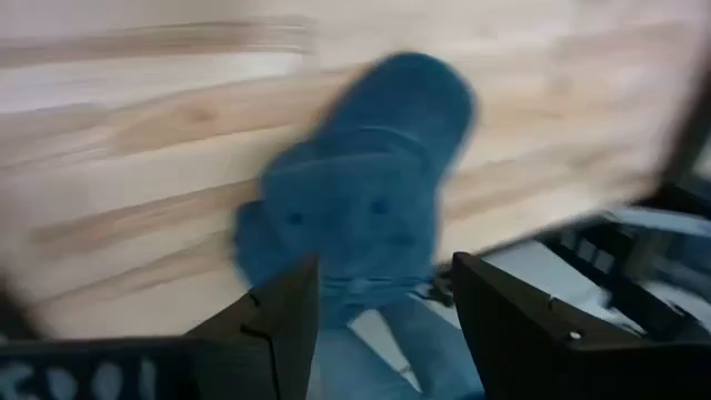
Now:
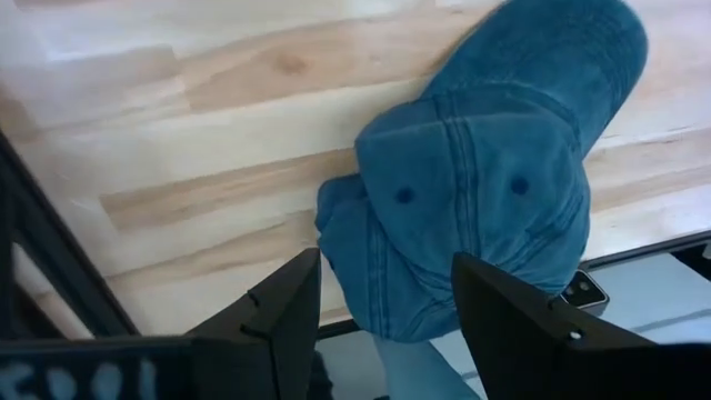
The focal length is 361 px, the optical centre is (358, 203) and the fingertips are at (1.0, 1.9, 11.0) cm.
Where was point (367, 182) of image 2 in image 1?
[267, 209]
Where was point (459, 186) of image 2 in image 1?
[336, 209]
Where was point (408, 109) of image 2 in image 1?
[301, 148]
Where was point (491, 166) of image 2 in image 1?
[358, 194]
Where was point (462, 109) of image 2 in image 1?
[341, 148]
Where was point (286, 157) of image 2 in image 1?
[201, 188]
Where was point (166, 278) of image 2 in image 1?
[94, 298]
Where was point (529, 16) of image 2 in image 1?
[388, 78]
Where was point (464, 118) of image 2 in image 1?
[339, 157]
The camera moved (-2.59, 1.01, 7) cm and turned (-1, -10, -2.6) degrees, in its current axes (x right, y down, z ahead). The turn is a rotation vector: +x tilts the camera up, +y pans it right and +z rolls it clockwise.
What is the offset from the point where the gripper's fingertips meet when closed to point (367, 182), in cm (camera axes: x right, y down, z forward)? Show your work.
In image 1: (267, 209)
Lens distortion: small
With the camera's turn undone = (267, 209) rotated by (1, 10, 2.6) degrees = (332, 200)
Shift in x = 332 − 367 = -35 px
Pixels from centre = 332 − 358 = -26 px
Depth = (focal length × move right − pixels from centre × move ahead) / shift = (361 × (-2.59) − (-26) × 7) / (-35) = (-934.99 − (-182)) / (-35) = -752.99 / (-35) = 21.5 cm
Right of the camera = (x − centre x) × depth / focal length = (367 − 358) × 21.5 / 361 = 0.5 cm
Down from the camera = (y − centre y) × depth / focal length = (182 − 203) × 21.5 / 361 = -1.3 cm
Offset = (right, down, depth) − fingertips = (0.5, -1.3, 21.5) − (1.0, 1.9, 11.0) = (-0.5, -3.2, 10.5) cm
If I closed now, would that point be between the fingertips? no
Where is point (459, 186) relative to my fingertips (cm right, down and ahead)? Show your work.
In image 1: (336, 209)
Lens distortion: small
With the camera's turn undone = (336, 209) rotated by (1, 10, 2.6) degrees = (399, 203)
Shift in x = 399 − 459 = -60 px
Pixels from centre = 399 − 358 = 41 px
Depth = (focal length × move right − pixels from centre × move ahead) / shift = (361 × (-2.59) − 41 × 7) / (-60) = (-934.99 − 287) / (-60) = -1221.99 / (-60) = 20.4 cm
Right of the camera = (x − centre x) × depth / focal length = (459 − 358) × 20.4 / 361 = 5.7 cm
Down from the camera = (y − centre y) × depth / focal length = (186 − 203) × 20.4 / 361 = -1.0 cm
Offset = (right, down, depth) − fingertips = (5.7, -1.0, 20.4) − (1.0, 1.9, 11.0) = (4.7, -2.9, 9.4) cm
If I closed now, would that point be between the fingertips? no
